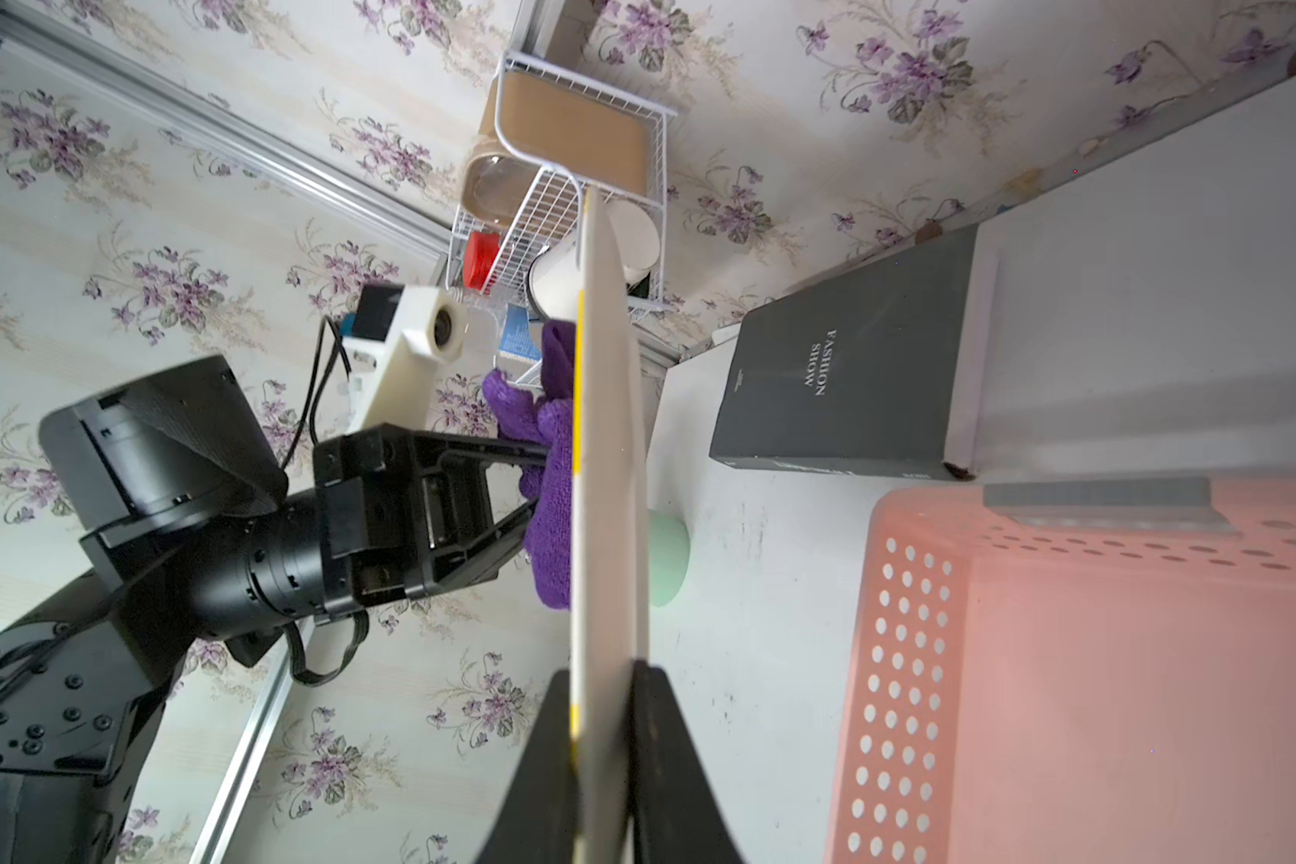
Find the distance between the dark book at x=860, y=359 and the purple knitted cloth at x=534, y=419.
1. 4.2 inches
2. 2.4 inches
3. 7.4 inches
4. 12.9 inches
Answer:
4. 12.9 inches
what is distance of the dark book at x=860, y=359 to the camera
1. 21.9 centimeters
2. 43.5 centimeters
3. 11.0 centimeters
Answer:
2. 43.5 centimeters
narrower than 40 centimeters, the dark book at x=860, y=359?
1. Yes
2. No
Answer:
1. Yes
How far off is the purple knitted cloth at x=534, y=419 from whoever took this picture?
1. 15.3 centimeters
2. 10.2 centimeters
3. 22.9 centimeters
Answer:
3. 22.9 centimeters
